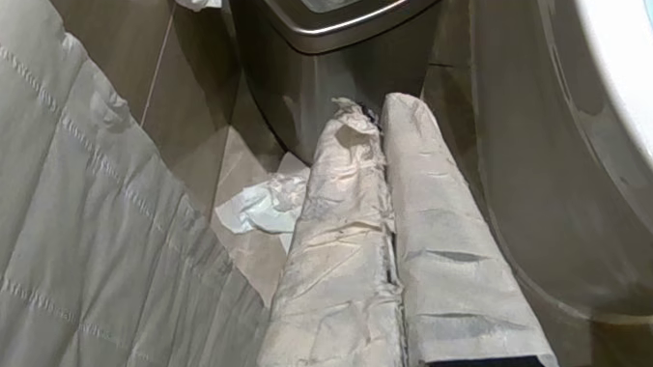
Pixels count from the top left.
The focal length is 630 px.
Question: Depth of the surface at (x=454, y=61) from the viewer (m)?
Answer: Around 0.872 m

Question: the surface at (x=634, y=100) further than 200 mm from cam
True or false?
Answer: True

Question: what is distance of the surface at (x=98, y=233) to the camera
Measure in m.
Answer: Around 0.224 m

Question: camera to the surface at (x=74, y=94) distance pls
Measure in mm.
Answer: Around 199 mm

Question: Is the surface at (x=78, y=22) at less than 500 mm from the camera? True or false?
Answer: True

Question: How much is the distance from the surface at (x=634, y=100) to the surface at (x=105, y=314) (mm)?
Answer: Around 311 mm

